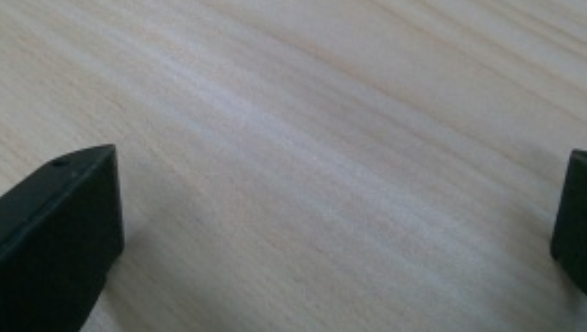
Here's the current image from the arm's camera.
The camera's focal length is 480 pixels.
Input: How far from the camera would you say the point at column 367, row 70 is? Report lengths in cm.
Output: Around 11.8 centimeters
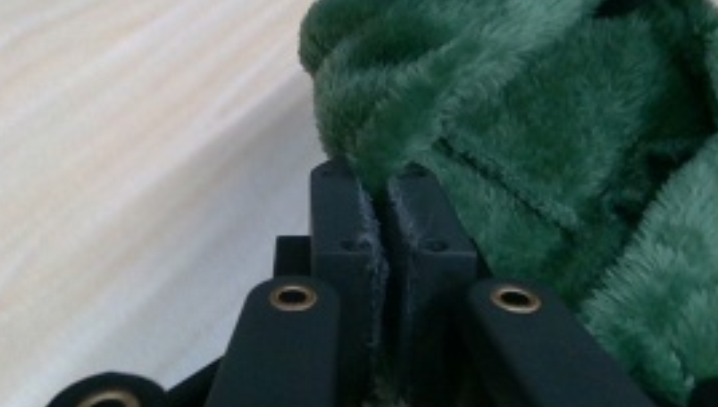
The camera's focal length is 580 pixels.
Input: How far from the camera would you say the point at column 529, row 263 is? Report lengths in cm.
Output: Around 13.9 centimeters
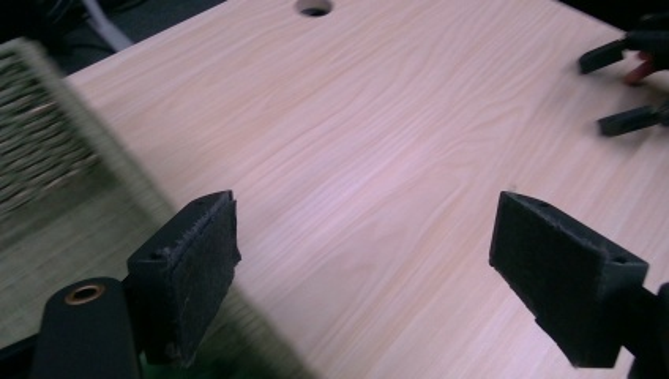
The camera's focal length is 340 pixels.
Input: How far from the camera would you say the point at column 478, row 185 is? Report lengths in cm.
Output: Around 30.7 centimeters
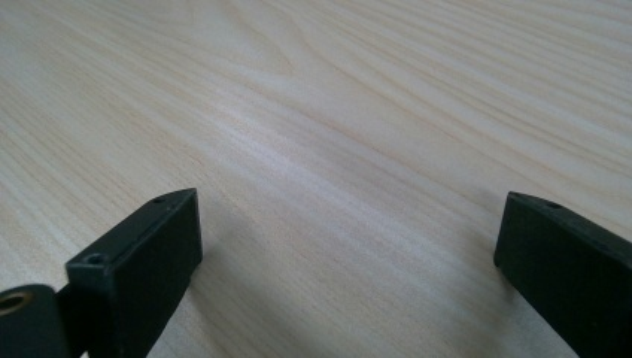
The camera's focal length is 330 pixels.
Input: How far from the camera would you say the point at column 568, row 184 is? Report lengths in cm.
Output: Around 11.0 centimeters
